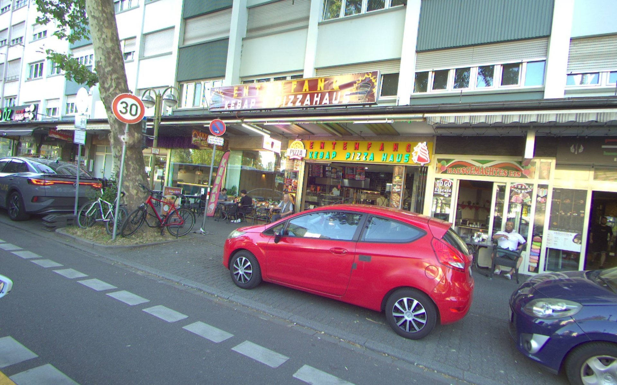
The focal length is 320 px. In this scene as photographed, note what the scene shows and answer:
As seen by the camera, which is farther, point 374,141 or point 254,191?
point 254,191

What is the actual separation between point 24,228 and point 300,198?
24.5 feet

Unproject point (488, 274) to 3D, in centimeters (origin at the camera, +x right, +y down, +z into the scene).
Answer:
(428, 168, 760)

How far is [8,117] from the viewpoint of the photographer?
1987cm

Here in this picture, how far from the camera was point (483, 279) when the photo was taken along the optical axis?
684 centimetres

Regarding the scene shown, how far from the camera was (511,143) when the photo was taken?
8.20 metres

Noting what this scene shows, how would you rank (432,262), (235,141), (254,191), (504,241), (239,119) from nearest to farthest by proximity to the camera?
(432,262) → (504,241) → (239,119) → (235,141) → (254,191)

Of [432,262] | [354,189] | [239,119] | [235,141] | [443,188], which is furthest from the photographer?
[354,189]

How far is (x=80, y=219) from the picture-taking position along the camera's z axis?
7.75 meters

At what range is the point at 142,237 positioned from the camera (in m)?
7.16

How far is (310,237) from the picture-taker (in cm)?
462

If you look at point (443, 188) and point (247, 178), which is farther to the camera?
point (247, 178)

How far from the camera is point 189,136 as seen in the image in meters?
14.1

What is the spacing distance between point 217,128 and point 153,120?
3.41 m

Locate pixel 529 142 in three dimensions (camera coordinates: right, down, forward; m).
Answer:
(4.75, -1.21, 6.86)

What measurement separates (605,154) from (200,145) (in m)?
11.8

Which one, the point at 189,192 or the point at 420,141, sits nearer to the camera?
the point at 420,141

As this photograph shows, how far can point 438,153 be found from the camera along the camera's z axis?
357 inches

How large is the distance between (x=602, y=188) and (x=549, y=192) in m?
1.33

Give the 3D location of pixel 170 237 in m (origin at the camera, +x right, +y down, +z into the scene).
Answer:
(-3.35, 0.85, 7.62)

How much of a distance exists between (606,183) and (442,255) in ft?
23.4

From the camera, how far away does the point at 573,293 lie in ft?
10.4

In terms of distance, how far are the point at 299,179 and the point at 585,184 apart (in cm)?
805
